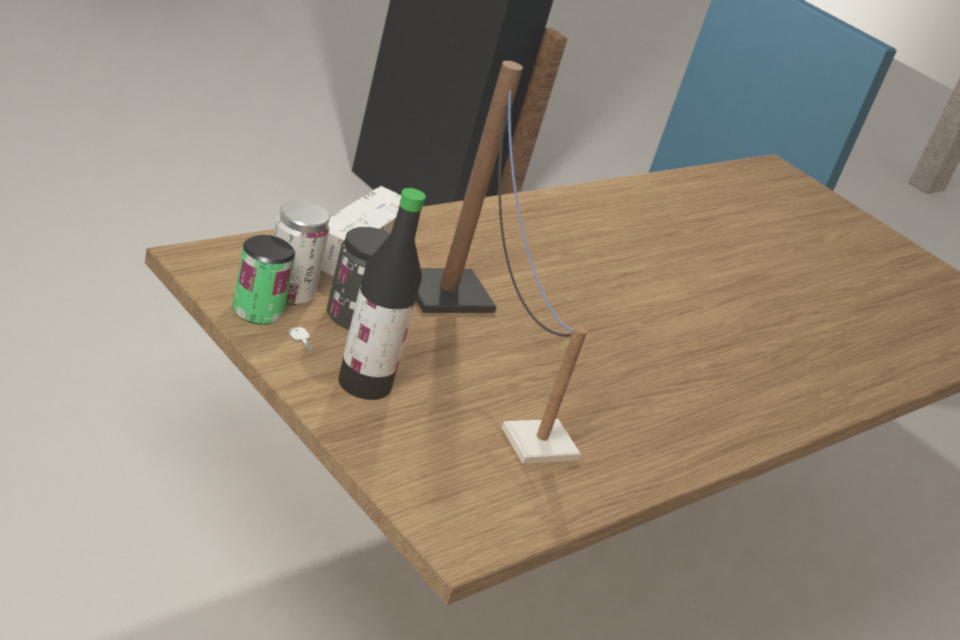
From this vantage point, how far off is the key at column 300, row 336? Answer in m. Reply in plain English. The key at column 300, row 336 sits about 1.79 metres away.
Give me the depth of the spot at pixel column 278, row 311. Answer in m. Reply in plain English. Looks like 1.80 metres.
How far is the bottle at column 384, row 307 located from the can at column 263, row 279? Answer in m. Reply in plain English. They're about 0.22 metres apart.
Judging from the image, how far is the jar at column 306, row 244 from the key at column 300, row 336? Answer in m. Reply in plain English. I get 0.13 metres.
Which is closer: the spot at pixel column 637, row 232, the jar at column 306, row 244? Reply in plain English. the jar at column 306, row 244
Is the spot at pixel column 320, row 197 at a shallower depth than the can at column 263, row 279? True or false? False
